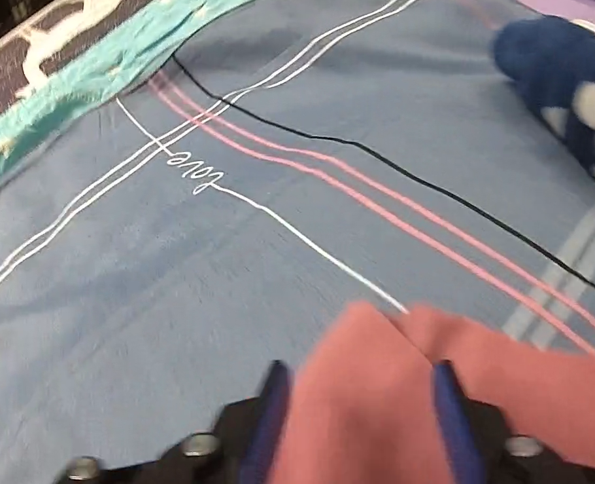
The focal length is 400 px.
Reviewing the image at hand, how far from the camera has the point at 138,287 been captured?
0.226 metres

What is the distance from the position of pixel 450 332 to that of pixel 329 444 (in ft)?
0.226

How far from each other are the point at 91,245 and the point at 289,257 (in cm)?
15.8

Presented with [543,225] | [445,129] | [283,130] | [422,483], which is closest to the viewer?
[422,483]

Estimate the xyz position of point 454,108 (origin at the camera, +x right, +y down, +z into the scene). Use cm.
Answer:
(11.6, -10.4, 27.8)

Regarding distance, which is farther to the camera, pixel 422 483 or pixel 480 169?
pixel 480 169

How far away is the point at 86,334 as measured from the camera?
0.212 m

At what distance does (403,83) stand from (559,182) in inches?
6.10

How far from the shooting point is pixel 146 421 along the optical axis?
0.170 metres

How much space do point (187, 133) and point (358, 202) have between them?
0.607ft

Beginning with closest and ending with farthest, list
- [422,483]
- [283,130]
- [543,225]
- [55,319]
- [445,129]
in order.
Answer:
1. [422,483]
2. [543,225]
3. [55,319]
4. [445,129]
5. [283,130]

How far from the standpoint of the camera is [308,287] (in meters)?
0.197

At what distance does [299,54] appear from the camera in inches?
14.00

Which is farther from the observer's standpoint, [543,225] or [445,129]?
[445,129]

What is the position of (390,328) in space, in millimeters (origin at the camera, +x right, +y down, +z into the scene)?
(38, 36, 161)

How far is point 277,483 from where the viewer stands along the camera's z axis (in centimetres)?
13.6

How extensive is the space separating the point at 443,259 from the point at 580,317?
0.076 meters

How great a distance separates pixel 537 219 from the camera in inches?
7.80

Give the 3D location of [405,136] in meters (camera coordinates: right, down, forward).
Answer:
(0.071, -0.072, 0.259)

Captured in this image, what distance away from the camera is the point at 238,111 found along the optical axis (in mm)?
338

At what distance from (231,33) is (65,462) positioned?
0.381 meters

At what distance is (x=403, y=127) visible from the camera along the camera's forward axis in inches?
10.49
